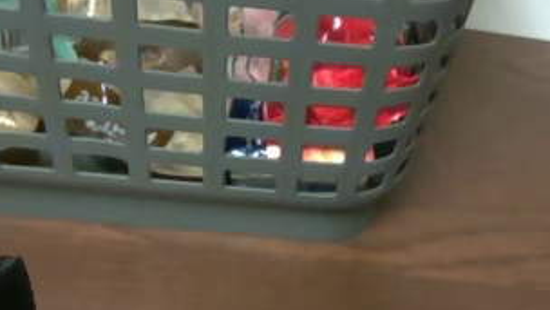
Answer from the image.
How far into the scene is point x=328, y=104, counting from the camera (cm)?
26.6 cm
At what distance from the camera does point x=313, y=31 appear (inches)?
9.4 in
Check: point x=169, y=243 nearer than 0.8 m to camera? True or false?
True
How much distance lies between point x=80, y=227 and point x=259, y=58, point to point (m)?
0.148 m
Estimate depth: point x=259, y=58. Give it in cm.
26.2 cm
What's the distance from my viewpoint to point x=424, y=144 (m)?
0.425 m
